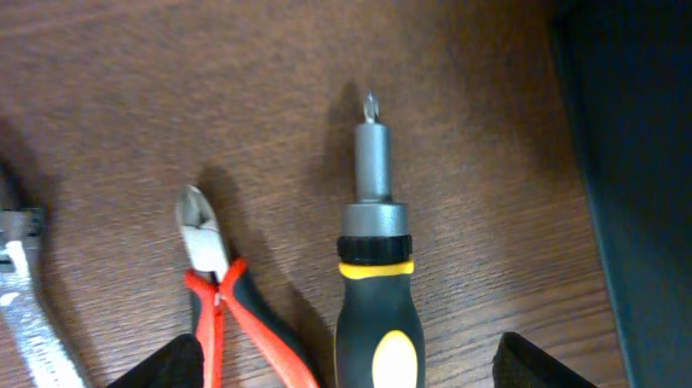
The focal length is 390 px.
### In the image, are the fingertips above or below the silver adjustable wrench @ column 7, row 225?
Below.

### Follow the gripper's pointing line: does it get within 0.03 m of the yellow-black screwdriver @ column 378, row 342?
Yes.

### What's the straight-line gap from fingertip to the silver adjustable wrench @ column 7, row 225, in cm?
12.4

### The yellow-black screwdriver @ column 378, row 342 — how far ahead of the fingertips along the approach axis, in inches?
0.7

